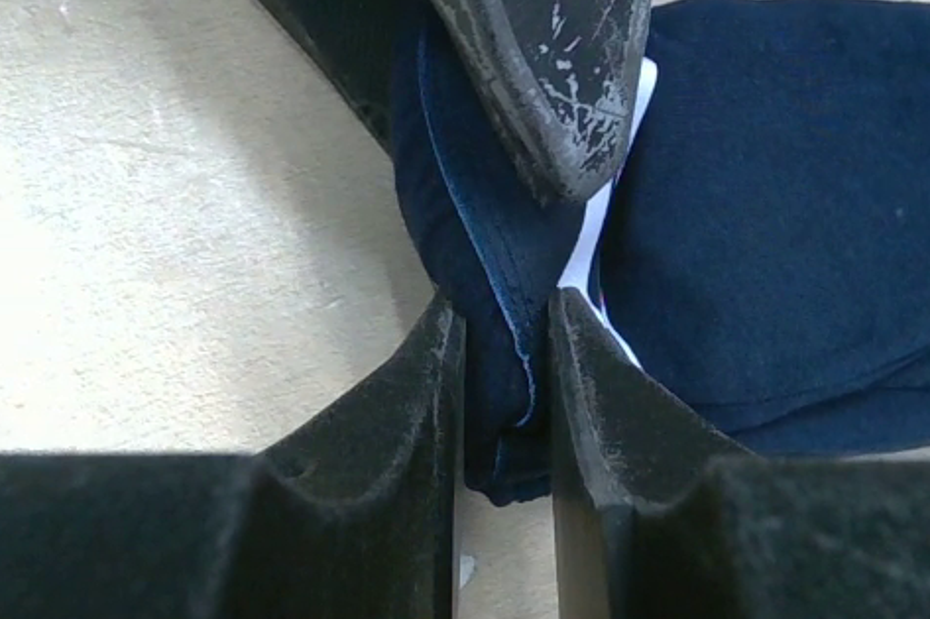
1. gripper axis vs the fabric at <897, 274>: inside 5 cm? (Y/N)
N
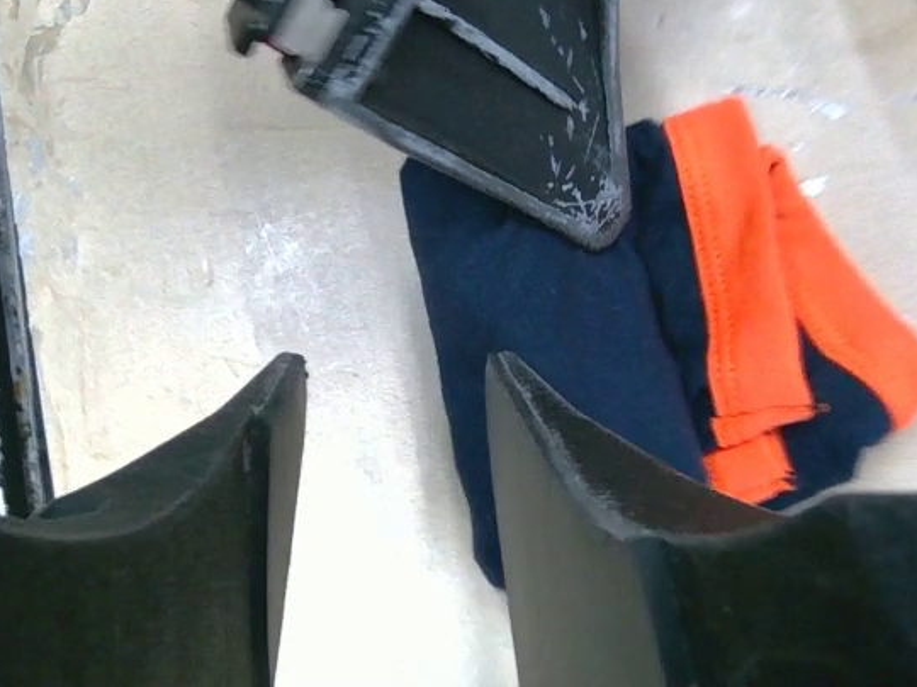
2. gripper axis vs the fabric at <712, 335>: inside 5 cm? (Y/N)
N
